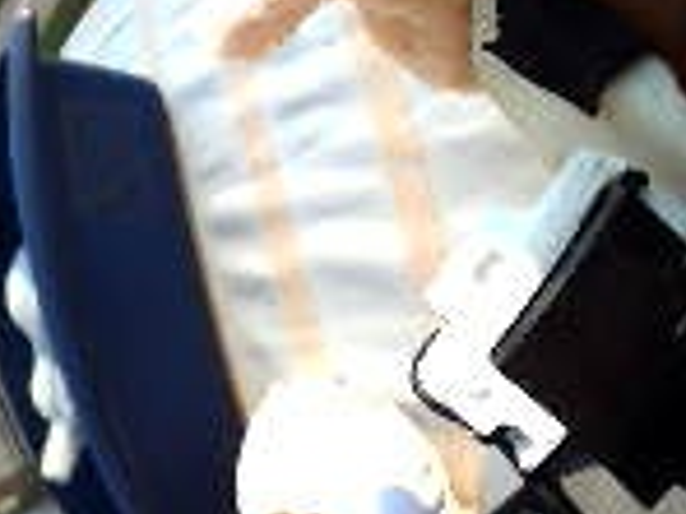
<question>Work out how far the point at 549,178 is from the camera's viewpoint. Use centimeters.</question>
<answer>Roughly 11.6 centimeters.</answer>
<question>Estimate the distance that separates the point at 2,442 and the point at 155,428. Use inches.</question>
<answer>Roughly 54.1 inches.</answer>
